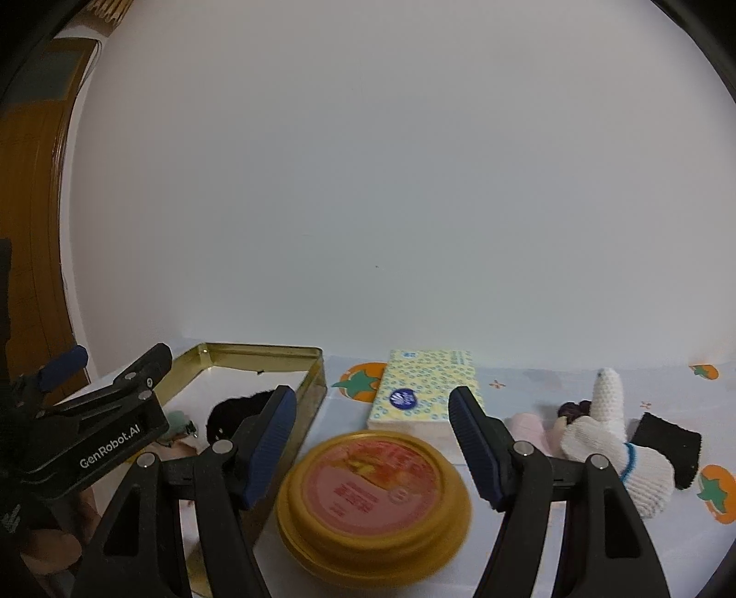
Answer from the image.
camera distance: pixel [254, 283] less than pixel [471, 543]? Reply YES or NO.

NO

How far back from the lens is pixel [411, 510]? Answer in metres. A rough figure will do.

0.12 m

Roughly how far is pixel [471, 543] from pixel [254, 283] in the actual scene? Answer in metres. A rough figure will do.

0.42 m

